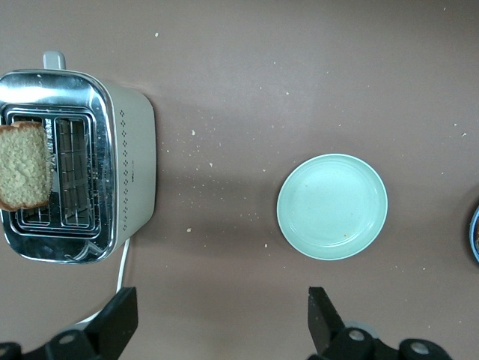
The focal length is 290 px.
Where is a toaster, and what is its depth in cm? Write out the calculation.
Pixel: (99, 123)
Edge pixels: (77, 72), (79, 263)
Span in the image = √((79 - 77)² + (263 - 72)²) = 191 px
Actual span ≈ 24.2 cm
Depth = focal length · actual span / span in the image = 290 · 24.2 / 191 = 36.7 cm
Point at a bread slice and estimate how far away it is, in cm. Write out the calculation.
Pixel: (25, 174)
Edge pixels: (25, 121), (25, 208)
Span in the image = 208 - 121 = 87 px
Actual span ≈ 10.6 cm
Depth = focal length · actual span / span in the image = 290 · 10.6 / 87 = 35.3 cm
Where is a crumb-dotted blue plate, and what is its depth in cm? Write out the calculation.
Pixel: (331, 209)
Edge pixels: (277, 207), (387, 207)
Span in the image = 387 - 277 = 110 px
Actual span ≈ 19.9 cm
Depth = focal length · actual span / span in the image = 290 · 19.9 / 110 = 52.5 cm
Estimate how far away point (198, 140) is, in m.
0.529
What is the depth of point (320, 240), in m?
0.551
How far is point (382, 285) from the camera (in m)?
0.570
